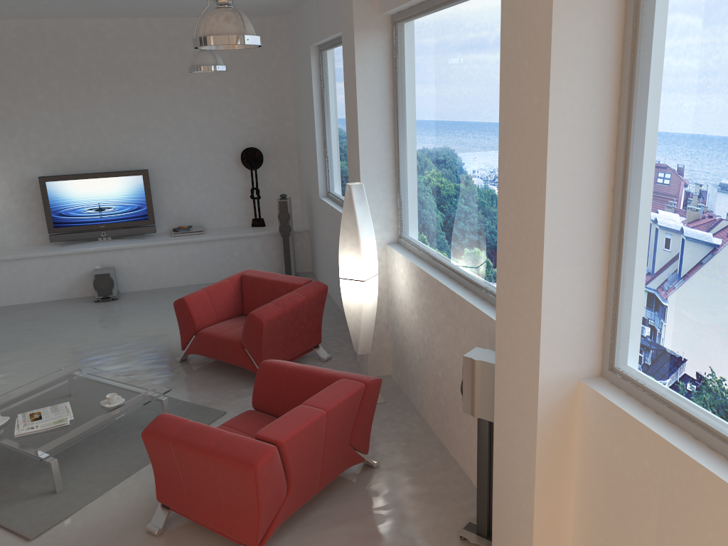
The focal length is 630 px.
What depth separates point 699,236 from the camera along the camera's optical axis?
2.15 metres

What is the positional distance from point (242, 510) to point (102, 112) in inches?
265

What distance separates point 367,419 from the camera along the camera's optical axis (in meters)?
3.98

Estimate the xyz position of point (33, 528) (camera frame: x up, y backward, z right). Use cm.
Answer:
(-152, -376, -197)

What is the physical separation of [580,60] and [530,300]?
967mm

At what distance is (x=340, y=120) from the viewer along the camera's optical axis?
6.96 m

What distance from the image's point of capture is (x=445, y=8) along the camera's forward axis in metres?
3.95

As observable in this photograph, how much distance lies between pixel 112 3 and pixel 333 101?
264cm

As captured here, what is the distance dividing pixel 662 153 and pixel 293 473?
239 cm

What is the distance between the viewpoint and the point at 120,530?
3736 mm

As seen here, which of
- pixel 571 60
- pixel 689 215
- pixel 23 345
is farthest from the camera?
pixel 23 345

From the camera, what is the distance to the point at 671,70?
7.19ft

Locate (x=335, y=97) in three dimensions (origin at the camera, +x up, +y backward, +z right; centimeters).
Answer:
(196, -703, -31)

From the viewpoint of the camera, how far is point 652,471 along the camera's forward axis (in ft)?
7.64

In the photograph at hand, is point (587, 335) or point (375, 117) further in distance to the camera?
point (375, 117)

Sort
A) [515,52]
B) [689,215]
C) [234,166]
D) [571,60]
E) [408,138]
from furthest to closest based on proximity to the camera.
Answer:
[234,166], [408,138], [515,52], [571,60], [689,215]

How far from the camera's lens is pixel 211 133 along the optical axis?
28.9 ft

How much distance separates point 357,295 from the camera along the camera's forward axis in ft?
16.0

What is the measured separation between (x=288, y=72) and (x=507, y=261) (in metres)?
6.90

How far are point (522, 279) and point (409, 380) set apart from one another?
258cm

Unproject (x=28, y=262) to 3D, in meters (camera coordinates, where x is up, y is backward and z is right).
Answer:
(0.13, -8.06, -4.28)

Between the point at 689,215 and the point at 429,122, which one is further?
the point at 429,122

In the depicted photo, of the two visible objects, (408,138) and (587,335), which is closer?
(587,335)
